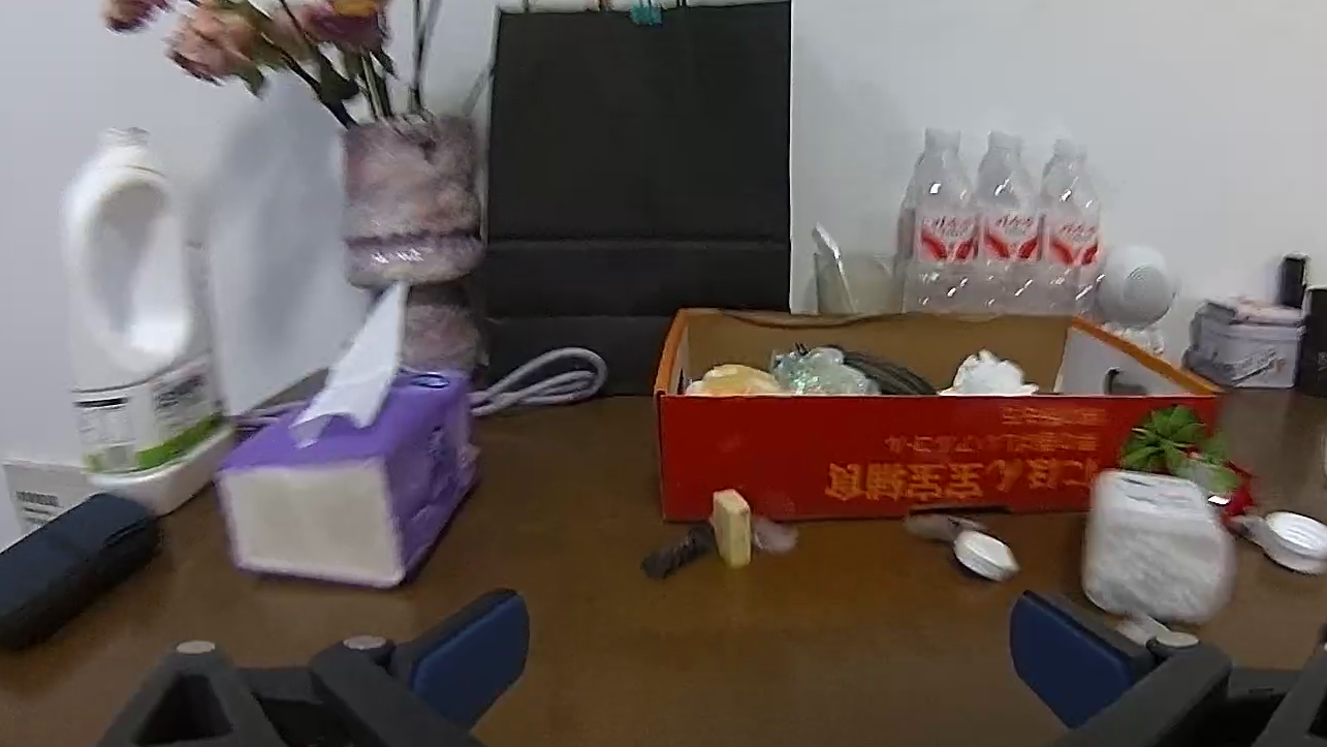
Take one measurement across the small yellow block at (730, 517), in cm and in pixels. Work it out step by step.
Real size ≈ 3.6 cm
Edges: (730, 489), (732, 566)
Size in pixels = √((732 − 730)² + (566 − 489)²) = 77 px
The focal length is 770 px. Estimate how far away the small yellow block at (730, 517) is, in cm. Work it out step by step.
Depth = focal length × real size / size in pixels = 770 × 3.6 / 77 = 36.0 cm
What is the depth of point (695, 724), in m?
0.254
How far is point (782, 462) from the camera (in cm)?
39.4
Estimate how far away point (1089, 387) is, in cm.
57.2
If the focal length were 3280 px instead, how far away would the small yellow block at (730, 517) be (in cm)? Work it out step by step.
Depth = focal length × real size / size in pixels = 3280 × 3.6 / 77 = 153.4 cm
